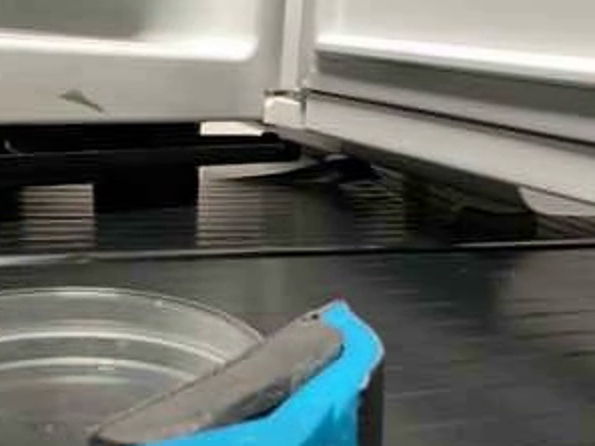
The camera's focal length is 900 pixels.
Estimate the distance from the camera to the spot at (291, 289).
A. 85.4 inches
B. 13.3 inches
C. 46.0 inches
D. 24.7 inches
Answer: B. 13.3 inches
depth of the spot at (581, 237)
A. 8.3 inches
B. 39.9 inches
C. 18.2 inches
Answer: C. 18.2 inches
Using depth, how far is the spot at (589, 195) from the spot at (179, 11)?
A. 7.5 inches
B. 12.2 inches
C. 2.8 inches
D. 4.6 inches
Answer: B. 12.2 inches
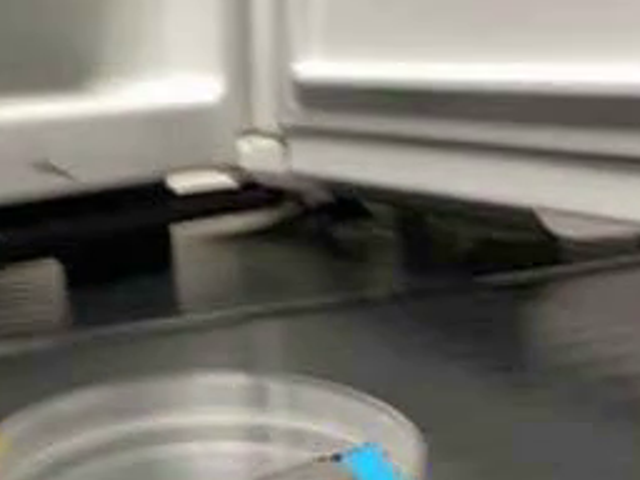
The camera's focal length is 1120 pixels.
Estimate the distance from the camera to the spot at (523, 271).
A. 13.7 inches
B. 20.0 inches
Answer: B. 20.0 inches
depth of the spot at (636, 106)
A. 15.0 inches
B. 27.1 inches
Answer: A. 15.0 inches
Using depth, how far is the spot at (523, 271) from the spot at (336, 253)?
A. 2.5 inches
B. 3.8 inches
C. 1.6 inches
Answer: B. 3.8 inches
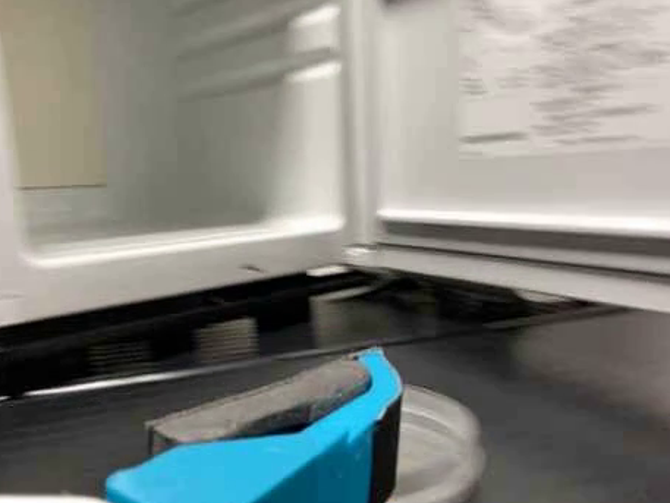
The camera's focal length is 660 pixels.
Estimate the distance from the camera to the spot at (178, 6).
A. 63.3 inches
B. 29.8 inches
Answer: B. 29.8 inches
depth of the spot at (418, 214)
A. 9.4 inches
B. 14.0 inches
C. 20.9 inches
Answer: C. 20.9 inches
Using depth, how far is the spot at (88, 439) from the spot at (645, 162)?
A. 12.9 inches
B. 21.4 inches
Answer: A. 12.9 inches
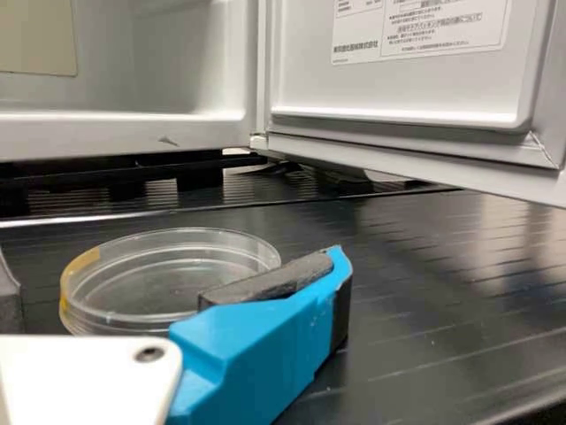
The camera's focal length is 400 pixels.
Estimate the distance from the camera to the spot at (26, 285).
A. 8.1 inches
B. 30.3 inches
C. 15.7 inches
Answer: A. 8.1 inches
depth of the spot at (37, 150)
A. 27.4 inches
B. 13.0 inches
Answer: B. 13.0 inches
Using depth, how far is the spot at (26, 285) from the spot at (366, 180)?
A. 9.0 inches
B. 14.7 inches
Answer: B. 14.7 inches
